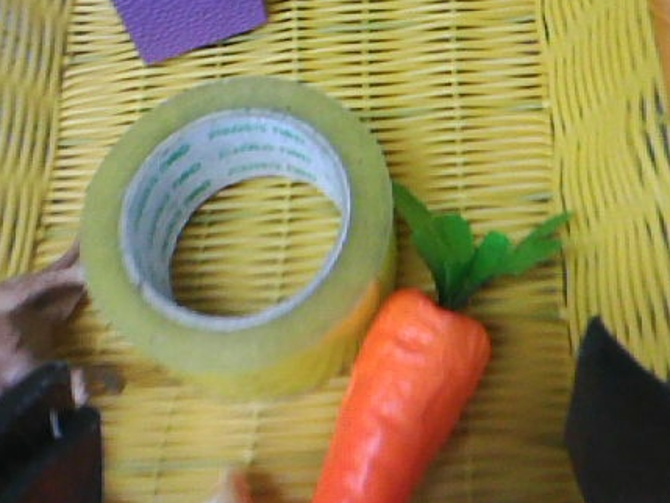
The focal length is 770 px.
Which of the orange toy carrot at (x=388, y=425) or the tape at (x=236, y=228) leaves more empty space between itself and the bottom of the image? The tape
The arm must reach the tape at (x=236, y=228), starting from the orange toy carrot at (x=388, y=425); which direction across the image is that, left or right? Left
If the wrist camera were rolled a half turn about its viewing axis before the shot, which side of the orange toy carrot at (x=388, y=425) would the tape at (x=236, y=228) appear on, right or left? Right
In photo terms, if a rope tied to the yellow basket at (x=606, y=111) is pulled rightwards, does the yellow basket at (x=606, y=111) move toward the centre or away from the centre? Away from the centre
